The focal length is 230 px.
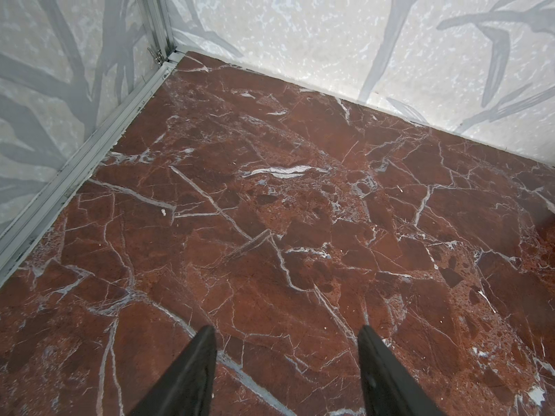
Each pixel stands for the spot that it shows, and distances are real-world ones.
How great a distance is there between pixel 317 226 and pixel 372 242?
0.074 meters

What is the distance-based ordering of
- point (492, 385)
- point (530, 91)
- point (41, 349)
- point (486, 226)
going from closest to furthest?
point (41, 349)
point (492, 385)
point (486, 226)
point (530, 91)

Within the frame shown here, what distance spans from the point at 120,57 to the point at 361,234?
45.6 cm

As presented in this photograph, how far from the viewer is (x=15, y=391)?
0.646 ft

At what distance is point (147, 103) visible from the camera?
35.4cm

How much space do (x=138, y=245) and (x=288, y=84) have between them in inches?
13.32

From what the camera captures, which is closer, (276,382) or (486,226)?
(276,382)

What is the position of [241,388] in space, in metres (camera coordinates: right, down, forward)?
(-0.032, 0.152, 0.212)

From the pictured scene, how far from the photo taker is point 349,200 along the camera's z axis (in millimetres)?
321

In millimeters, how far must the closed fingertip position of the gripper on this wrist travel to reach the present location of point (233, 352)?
158

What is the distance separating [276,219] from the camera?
0.964 feet

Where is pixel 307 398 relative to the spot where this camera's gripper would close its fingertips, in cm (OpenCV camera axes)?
(2.4, 11.4, 12.0)

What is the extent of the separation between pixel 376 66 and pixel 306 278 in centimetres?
36.6

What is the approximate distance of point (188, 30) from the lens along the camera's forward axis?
0.436 m

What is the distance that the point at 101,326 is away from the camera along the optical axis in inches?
8.77

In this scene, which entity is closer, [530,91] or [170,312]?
[170,312]

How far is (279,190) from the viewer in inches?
12.37

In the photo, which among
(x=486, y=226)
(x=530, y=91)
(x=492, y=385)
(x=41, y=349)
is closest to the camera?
(x=41, y=349)

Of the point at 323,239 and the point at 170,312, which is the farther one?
the point at 323,239

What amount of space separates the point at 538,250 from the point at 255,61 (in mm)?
550

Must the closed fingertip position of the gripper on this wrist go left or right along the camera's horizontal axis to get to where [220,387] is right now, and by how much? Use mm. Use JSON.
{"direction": "left", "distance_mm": 55}

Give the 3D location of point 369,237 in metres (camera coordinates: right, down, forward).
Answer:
(0.121, 0.037, 0.298)

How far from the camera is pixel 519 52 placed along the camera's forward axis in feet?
1.094

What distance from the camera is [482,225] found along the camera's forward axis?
0.331 meters

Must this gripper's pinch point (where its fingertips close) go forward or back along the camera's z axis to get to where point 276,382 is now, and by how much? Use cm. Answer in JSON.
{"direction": "forward", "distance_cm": 12.3}

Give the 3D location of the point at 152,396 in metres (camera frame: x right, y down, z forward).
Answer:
(-0.033, 0.047, 0.064)
